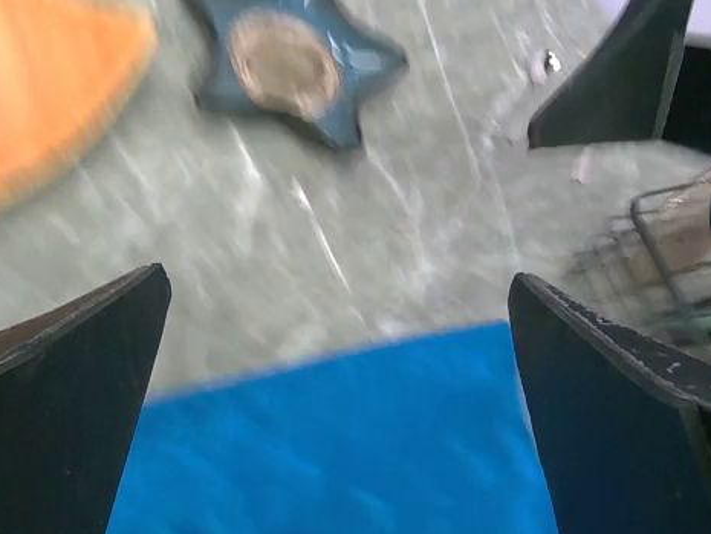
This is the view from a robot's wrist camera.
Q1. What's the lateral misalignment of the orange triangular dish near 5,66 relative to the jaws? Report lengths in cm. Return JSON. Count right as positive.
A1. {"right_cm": -23.7}

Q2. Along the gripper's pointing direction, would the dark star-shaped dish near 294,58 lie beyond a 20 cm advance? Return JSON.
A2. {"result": true}

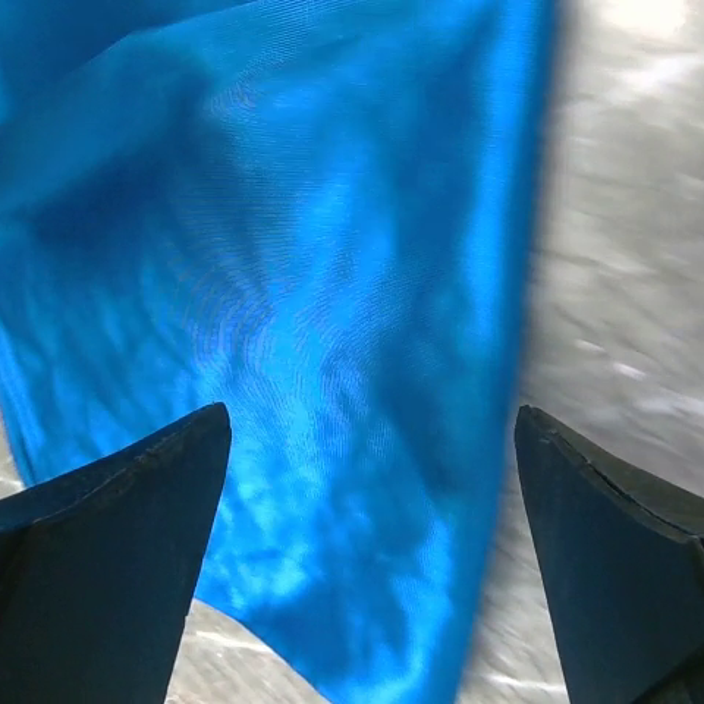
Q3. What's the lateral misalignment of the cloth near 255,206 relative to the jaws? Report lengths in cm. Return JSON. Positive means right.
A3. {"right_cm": -3.7}

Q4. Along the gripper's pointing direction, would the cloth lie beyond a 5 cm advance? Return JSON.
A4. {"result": true}

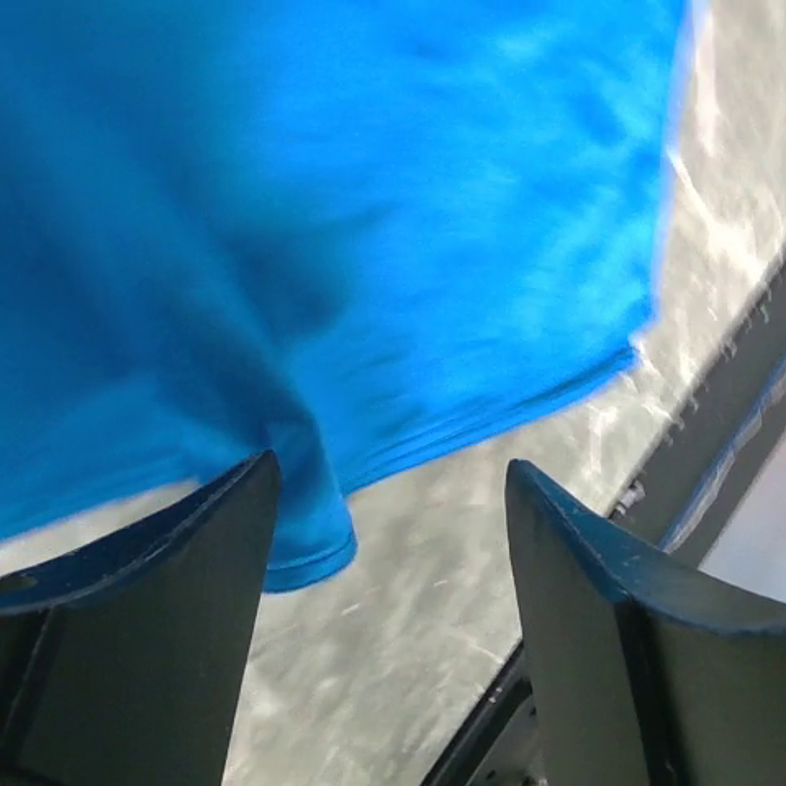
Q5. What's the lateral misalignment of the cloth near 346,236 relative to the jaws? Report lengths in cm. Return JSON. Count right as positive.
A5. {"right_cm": -1.6}

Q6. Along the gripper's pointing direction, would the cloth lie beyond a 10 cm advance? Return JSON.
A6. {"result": false}

